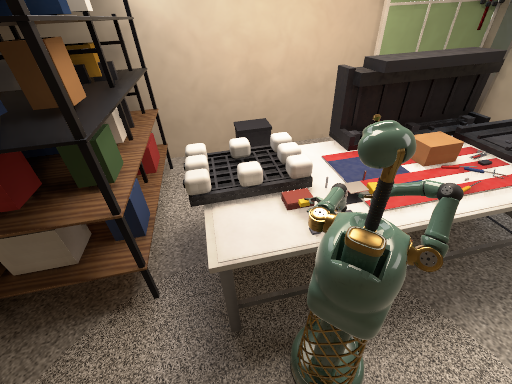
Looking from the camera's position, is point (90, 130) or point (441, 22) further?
point (441, 22)

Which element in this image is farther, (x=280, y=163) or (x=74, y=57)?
(x=74, y=57)

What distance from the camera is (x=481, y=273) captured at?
1.957 metres

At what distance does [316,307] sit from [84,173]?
1538mm

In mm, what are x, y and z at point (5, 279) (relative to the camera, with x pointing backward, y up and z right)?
(-1666, -584, -1672)

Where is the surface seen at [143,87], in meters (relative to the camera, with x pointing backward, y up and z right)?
(-3.204, 1.341, -1.444)

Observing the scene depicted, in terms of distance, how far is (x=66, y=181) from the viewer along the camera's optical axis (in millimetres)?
1752

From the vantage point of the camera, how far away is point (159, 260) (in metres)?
2.207

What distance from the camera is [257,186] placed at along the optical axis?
1635mm

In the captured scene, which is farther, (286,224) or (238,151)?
(238,151)

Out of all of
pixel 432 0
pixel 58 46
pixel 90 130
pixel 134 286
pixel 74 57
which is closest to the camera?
pixel 90 130

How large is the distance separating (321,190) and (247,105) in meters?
2.344

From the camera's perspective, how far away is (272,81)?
3505 mm

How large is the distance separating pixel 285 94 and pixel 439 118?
196.6 centimetres

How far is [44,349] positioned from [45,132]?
1431 millimetres

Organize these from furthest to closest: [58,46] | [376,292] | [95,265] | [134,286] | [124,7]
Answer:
[124,7]
[134,286]
[95,265]
[58,46]
[376,292]

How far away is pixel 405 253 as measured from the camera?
0.766 m

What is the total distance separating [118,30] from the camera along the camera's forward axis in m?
2.465

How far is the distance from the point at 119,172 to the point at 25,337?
1286mm

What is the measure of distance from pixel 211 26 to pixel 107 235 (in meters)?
2.625

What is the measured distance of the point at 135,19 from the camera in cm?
280.9

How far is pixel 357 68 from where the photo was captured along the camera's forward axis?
2.018 metres

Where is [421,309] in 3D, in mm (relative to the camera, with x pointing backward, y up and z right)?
(-1747, -822, 1158)
